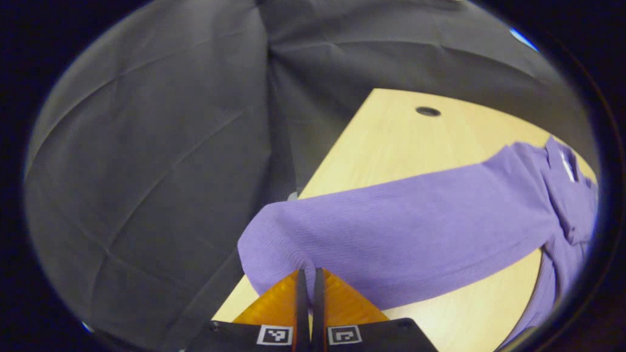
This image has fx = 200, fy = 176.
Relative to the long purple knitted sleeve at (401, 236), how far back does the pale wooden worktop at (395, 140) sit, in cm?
15 centimetres
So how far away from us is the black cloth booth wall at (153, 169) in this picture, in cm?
46 centimetres
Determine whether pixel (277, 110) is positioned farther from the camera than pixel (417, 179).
yes
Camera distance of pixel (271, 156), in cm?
91 centimetres
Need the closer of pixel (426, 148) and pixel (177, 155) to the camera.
pixel (426, 148)
